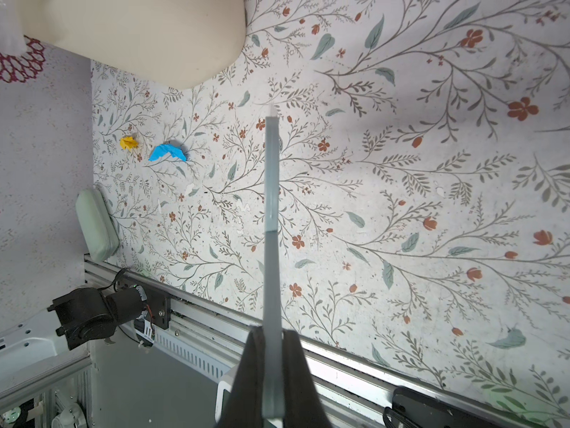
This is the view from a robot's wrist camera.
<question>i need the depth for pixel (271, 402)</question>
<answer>7 centimetres</answer>
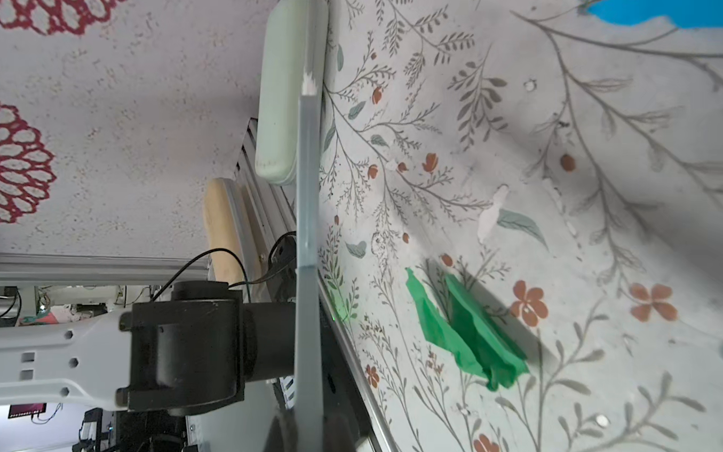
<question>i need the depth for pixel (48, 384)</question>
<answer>20 centimetres</answer>
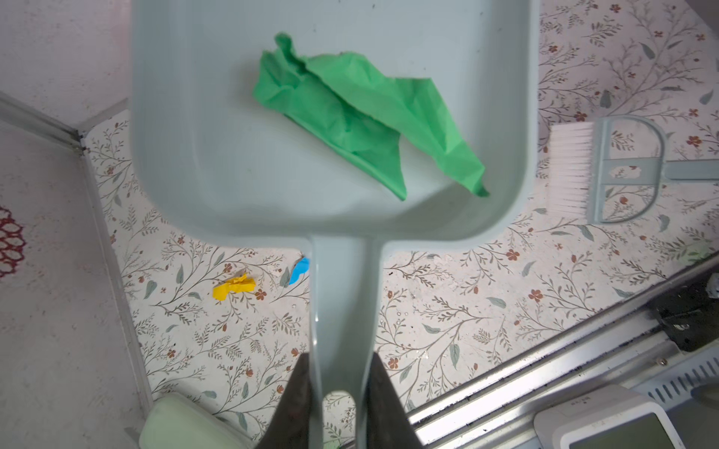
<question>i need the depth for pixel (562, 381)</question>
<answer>36 centimetres</answer>
